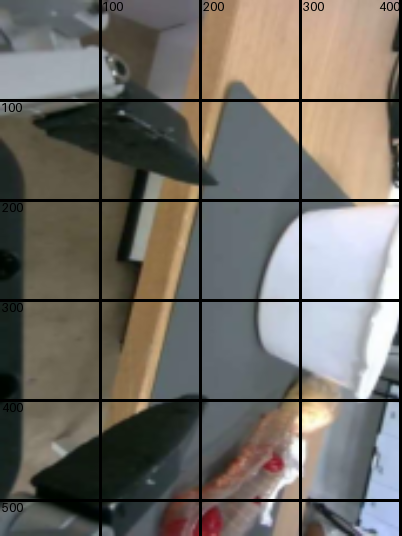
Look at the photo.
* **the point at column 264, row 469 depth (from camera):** 36.3 centimeters
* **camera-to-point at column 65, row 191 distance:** 100.7 centimeters
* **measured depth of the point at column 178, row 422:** 10.6 centimeters
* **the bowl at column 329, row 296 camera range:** 25.1 centimeters
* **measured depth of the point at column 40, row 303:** 102.2 centimeters
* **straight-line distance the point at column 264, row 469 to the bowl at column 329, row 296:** 27.0 centimeters
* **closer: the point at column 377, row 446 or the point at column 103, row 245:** the point at column 103, row 245
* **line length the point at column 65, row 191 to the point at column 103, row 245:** 24.3 centimeters
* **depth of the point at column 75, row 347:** 115.4 centimeters
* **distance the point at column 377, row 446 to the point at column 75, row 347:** 250.9 centimeters
